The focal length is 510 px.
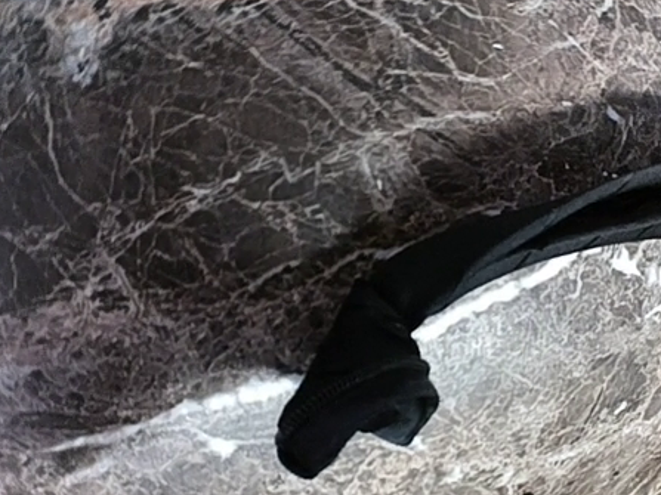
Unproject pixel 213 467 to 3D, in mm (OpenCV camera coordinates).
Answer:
(-33, 61, 130)

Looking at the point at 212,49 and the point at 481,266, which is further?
the point at 481,266

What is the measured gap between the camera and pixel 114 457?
120 mm

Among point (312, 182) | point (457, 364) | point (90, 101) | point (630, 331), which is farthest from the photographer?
point (630, 331)

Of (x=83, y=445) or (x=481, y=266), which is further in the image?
(x=481, y=266)

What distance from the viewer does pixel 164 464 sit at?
125 mm

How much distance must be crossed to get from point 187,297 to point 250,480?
58 mm

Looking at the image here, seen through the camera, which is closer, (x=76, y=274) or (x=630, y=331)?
(x=76, y=274)

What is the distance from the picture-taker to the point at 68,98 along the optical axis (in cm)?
10.3

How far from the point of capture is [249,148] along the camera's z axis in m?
0.12

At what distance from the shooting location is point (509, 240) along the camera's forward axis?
5.38 inches

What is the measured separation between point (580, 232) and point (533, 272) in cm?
2.1

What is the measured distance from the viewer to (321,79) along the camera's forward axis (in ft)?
0.40

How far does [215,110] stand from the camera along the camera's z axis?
0.375 ft

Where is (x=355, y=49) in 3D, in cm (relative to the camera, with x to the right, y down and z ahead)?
(0.6, -5.0, 12.2)

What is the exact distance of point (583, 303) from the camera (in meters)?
0.16

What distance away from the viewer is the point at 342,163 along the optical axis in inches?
4.98

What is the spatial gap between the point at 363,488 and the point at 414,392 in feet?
0.14

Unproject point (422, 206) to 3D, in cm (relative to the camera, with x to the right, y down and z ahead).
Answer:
(2.5, -1.1, 13.6)

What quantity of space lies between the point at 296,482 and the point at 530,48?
14.8 centimetres

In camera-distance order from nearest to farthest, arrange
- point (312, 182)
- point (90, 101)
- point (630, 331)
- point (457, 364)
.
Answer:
point (90, 101) → point (312, 182) → point (457, 364) → point (630, 331)

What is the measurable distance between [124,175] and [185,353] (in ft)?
0.15

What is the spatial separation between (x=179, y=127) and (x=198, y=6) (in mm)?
29
